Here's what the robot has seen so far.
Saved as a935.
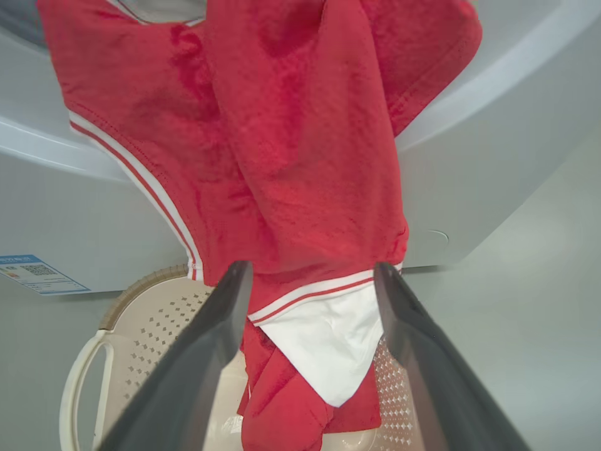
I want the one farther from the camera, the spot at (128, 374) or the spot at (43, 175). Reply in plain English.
The spot at (128, 374) sits farther back.
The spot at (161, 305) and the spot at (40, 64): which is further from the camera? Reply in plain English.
My answer is the spot at (161, 305).
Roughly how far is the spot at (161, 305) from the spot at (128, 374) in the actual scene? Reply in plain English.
Estimated: 6.8 cm.
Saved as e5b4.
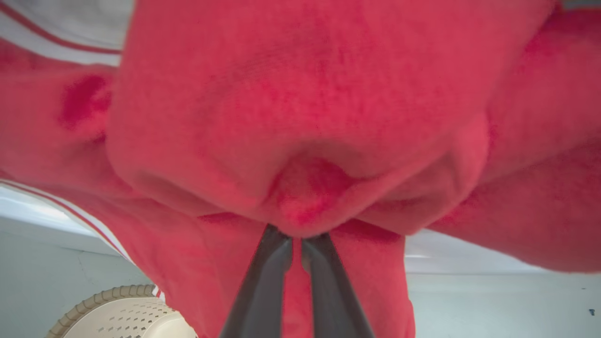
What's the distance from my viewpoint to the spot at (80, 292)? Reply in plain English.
It's 25.2 cm away.
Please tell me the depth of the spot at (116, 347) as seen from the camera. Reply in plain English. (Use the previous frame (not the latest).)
It's roughly 27.9 cm from the lens.
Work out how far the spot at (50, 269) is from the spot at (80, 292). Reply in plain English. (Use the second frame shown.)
4.1 cm or so.
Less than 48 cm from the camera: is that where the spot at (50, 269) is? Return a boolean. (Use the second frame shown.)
True
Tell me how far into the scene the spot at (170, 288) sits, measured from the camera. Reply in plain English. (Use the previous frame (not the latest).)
Close to 30.8 cm.
